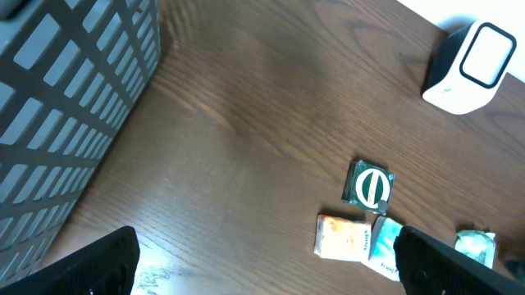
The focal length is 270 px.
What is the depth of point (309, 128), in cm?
39.8
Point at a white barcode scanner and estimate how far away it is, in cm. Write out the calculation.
Location: (472, 56)
Edge pixels: (438, 51), (499, 83)
Apparent size = sqrt((499 - 438)**2 + (83 - 51)**2) = 69 px
Physical size ~ 10.4 cm
Depth = focal length * physical size / apparent size = 270 * 10.4 / 69 = 40.7 cm
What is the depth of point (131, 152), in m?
0.337
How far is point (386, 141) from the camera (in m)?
0.426
